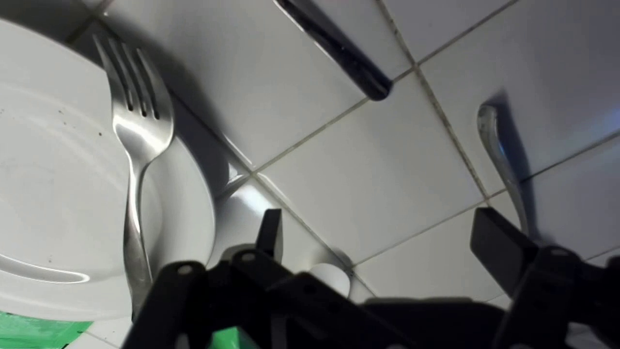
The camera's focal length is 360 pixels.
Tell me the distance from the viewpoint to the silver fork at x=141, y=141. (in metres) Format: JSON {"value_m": 0.174}
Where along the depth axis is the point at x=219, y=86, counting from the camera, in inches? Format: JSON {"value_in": 7.4}
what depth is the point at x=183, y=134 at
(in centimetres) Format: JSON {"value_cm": 20.2}
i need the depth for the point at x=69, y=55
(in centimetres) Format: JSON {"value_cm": 15.1}
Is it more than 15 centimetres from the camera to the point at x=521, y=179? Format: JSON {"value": true}
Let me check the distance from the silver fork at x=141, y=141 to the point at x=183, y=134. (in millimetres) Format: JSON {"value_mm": 31}
